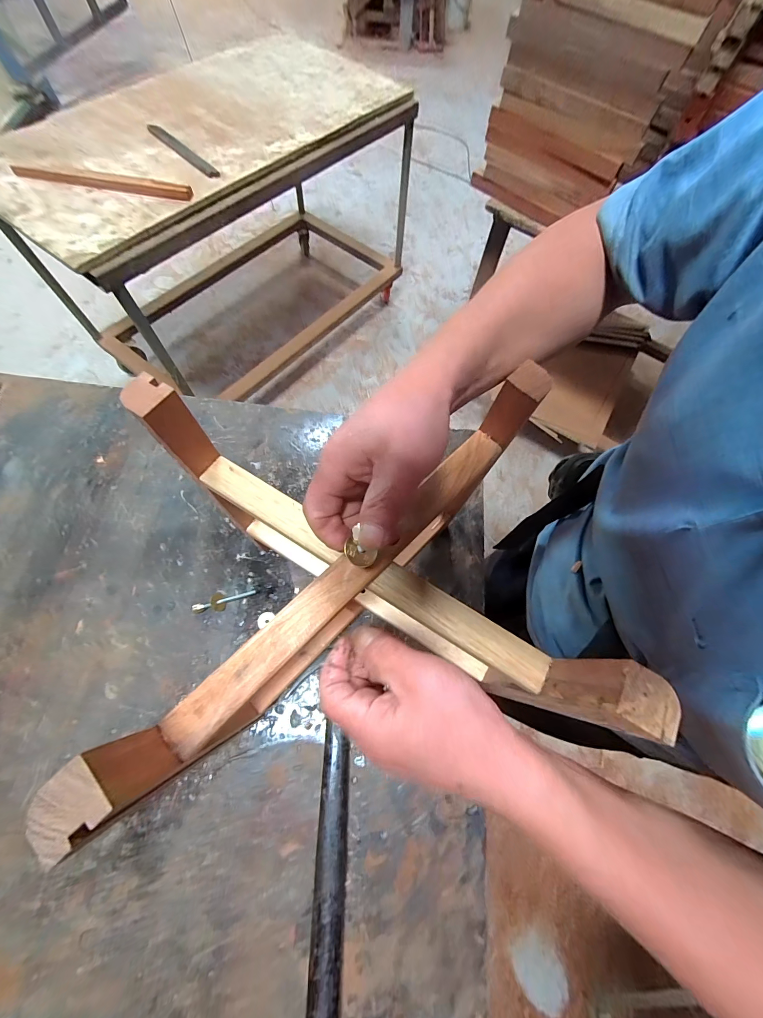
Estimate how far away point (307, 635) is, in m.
0.204
